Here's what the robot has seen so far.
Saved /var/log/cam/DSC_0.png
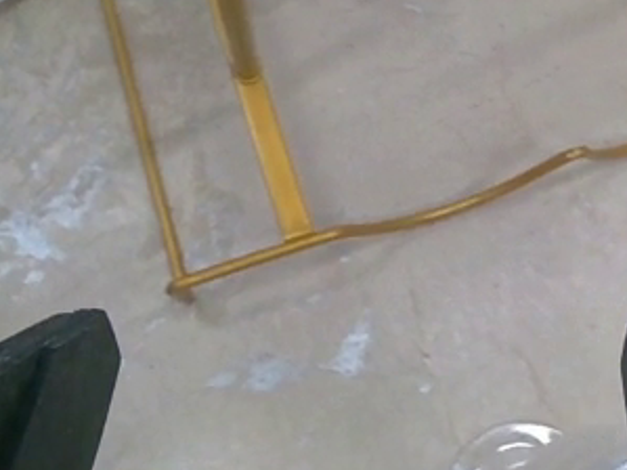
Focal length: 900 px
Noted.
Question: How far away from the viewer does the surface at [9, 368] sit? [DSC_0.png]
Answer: The depth is 11.5 centimeters.

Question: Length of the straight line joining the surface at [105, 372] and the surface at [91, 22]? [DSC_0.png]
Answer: About 29.9 centimeters.

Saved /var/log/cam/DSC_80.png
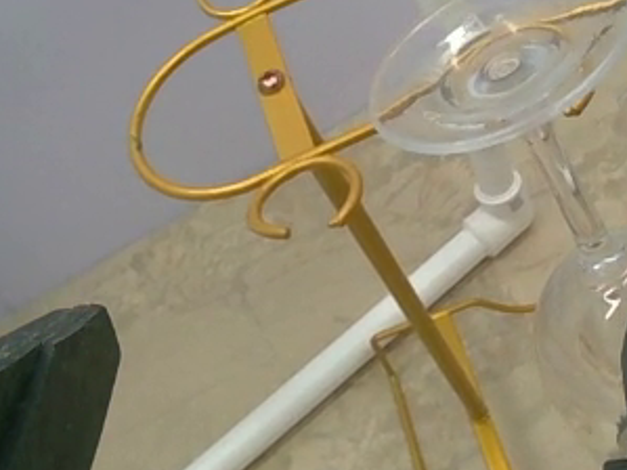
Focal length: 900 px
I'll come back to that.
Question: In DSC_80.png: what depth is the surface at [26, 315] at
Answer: Around 79.8 centimeters.

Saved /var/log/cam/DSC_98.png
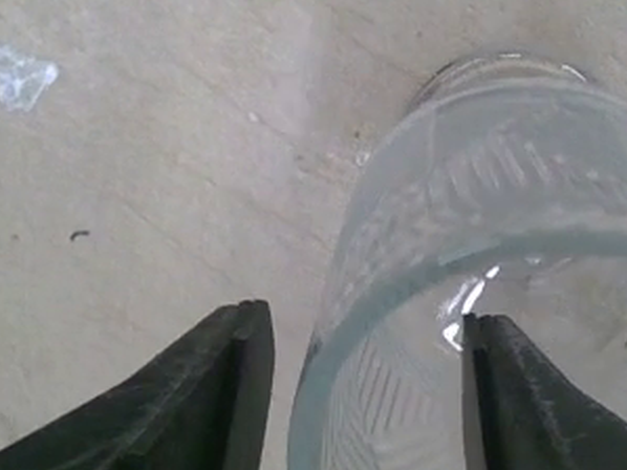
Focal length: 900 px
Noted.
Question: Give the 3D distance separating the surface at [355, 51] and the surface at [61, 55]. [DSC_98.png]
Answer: Estimated: 7.0 centimeters.

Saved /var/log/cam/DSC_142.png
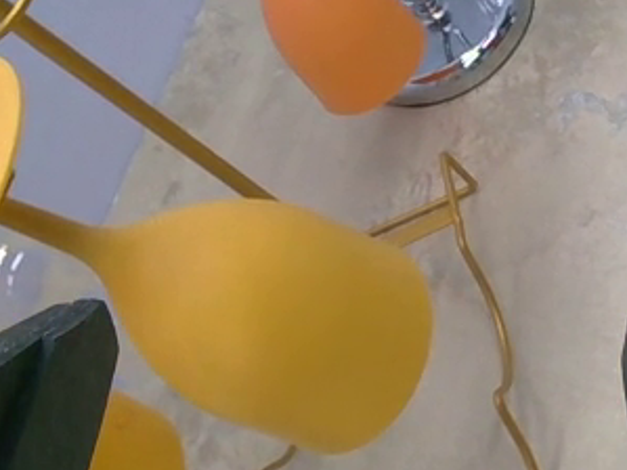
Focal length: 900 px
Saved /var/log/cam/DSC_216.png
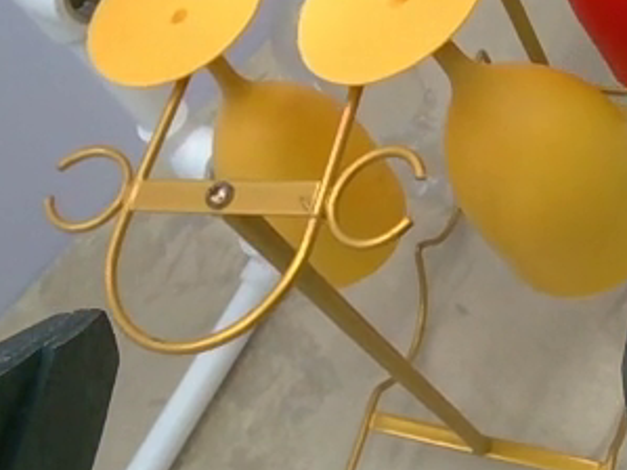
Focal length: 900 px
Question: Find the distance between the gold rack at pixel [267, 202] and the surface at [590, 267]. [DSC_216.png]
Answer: Roughly 15.7 centimeters in a straight line.

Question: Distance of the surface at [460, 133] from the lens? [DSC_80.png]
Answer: That's 22.8 centimeters.

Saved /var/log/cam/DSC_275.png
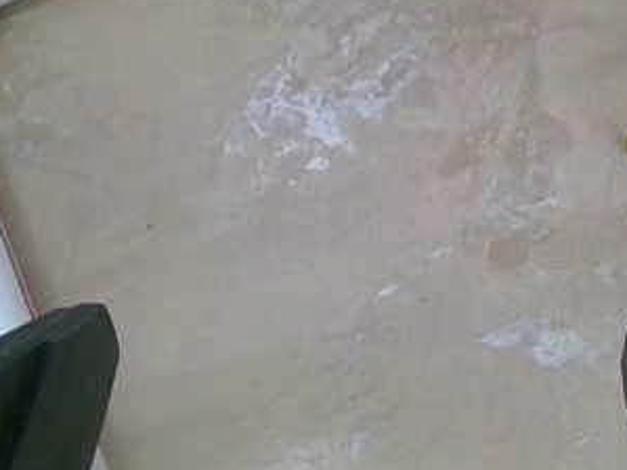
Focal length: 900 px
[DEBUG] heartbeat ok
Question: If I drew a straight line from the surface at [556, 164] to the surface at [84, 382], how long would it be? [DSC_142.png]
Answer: Roughly 46.3 centimeters in a straight line.

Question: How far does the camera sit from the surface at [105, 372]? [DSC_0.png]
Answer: The surface at [105, 372] sits about 15.0 centimeters away.

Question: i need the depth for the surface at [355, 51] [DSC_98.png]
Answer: About 20.7 centimeters.

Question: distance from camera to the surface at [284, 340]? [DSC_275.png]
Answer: It's about 32.1 centimeters away.

